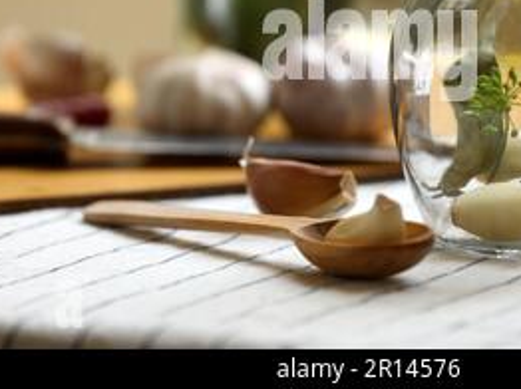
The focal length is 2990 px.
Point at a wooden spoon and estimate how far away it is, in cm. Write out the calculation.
Position in the image: (279, 225)
Edges: (84, 209), (422, 257)
Span in pixels = √((422 - 84)² + (257 - 209)²) = 341 px
Real span ≈ 10.4 cm
Distance = focal length · real span / span in pixels = 2990 · 10.4 / 341 = 91.2 cm
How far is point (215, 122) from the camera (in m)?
1.118
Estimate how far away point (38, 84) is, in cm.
118.9
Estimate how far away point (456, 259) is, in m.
0.934
